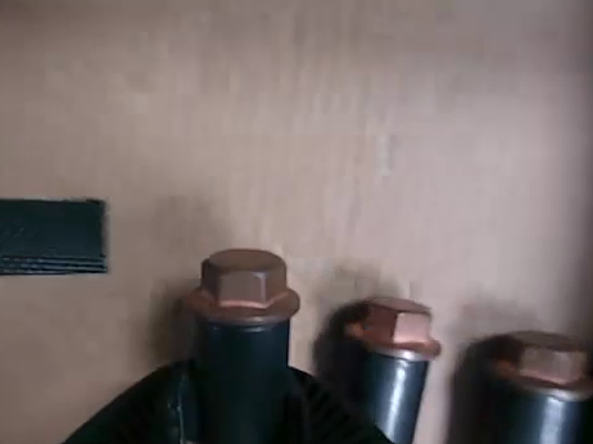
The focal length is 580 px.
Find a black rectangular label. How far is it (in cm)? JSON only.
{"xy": [5, 235], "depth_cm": 13.6}
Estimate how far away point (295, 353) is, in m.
0.137
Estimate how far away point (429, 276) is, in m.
0.132
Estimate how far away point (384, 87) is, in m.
0.128
